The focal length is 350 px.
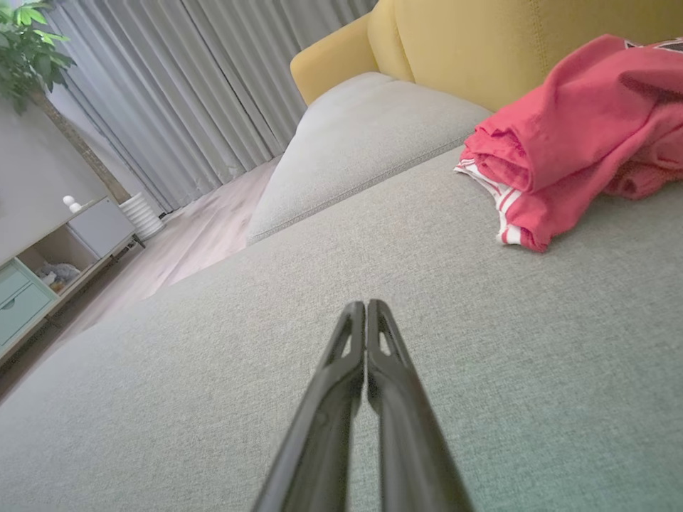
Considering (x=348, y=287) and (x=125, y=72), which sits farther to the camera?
(x=125, y=72)

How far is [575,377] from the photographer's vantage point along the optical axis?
0.147 meters

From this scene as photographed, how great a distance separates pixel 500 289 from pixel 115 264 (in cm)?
340.4

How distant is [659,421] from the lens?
121 millimetres

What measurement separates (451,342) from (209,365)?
7.59 inches

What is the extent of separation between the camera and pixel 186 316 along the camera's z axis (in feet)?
1.245

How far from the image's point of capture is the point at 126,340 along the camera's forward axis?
415 millimetres

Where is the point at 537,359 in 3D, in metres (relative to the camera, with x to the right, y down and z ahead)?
(0.095, 0.050, 0.161)

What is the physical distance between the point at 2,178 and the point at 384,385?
3.394m

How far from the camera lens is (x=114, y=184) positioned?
10.447ft

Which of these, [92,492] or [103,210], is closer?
[92,492]

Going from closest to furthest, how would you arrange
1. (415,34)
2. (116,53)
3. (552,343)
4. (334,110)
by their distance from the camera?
1. (552,343)
2. (415,34)
3. (334,110)
4. (116,53)

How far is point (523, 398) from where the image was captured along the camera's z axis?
0.496ft

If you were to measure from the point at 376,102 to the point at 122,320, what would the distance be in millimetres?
902

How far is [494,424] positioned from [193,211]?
3534mm

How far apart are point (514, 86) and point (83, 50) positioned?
4051mm

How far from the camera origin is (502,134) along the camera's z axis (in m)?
0.244

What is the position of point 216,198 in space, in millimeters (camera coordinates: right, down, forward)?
(-1145, -528, 3357)

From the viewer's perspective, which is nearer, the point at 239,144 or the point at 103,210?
the point at 103,210

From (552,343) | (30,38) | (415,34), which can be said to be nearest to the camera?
(552,343)

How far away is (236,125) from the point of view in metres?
3.619

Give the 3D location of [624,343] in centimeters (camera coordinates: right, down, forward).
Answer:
(12.9, 4.0, 14.8)

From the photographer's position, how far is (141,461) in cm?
23.4
